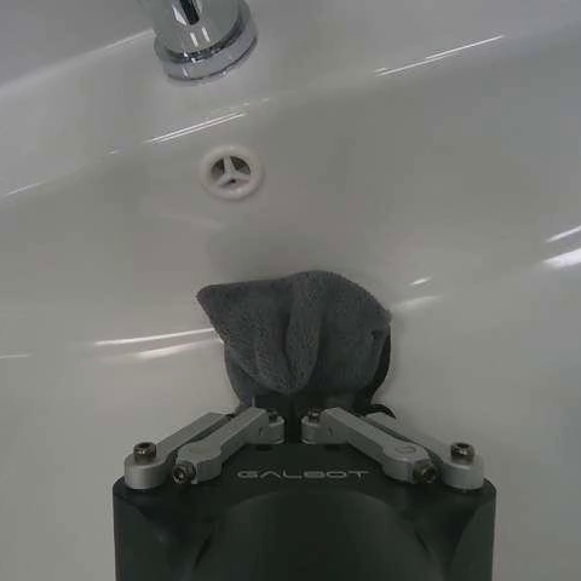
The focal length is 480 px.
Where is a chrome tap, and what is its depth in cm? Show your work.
Position in the image: (199, 32)
Endpoints: (154, 40), (256, 40)
Size in the image = 256 − 154 = 102 px
Physical size ≈ 4.7 cm
Distance = focal length × physical size ÷ size in the image = 480 × 4.7 ÷ 102 = 22.1 cm
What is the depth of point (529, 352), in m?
0.219
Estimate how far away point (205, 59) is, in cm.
21.5
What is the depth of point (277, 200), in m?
0.222
